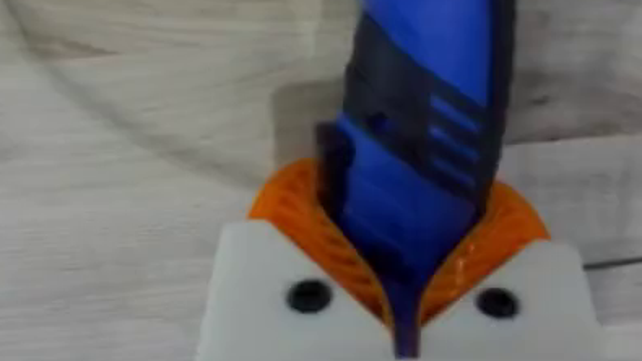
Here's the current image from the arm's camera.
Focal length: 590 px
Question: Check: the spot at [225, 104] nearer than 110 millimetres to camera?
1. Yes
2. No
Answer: 2.

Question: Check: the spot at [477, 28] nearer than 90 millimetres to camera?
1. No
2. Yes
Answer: 1.

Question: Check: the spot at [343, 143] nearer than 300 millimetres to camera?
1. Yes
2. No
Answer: 1.

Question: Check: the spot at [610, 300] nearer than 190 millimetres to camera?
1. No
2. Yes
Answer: 1.

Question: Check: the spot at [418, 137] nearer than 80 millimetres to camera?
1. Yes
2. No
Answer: 2.

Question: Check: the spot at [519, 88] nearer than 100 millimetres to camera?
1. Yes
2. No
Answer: 2.

